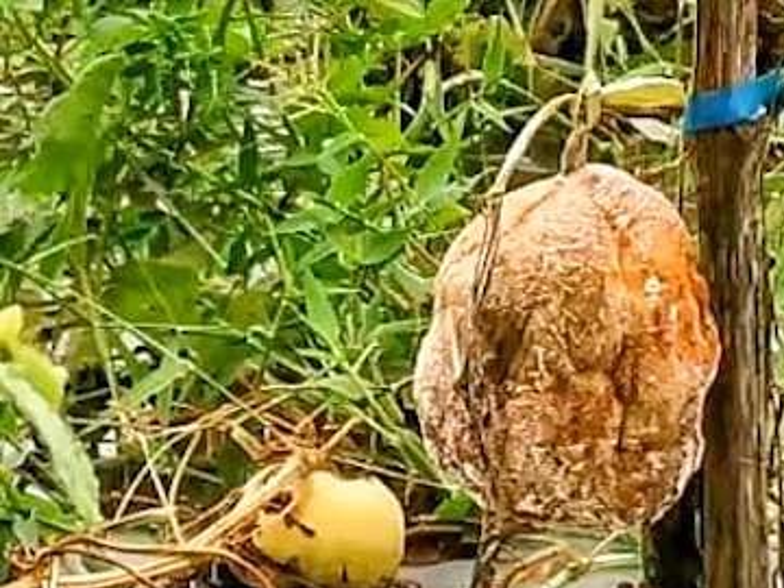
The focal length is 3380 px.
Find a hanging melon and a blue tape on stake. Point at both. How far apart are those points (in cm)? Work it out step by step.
Hanging melon: pixel (571, 353), depth ≈ 127.8 cm
Blue tape on stake: pixel (737, 103), depth ≈ 127.3 cm
Difference across the image ≈ 11.3 cm
Depth difference = 127.8 − 127.3 = 0.5 cm
Distance = √(difference across the image² + depth difference²) = √(11.3² + 0.5²) = 11.3 cm
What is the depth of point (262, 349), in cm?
204.4
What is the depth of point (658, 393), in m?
1.262
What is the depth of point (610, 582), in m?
2.050
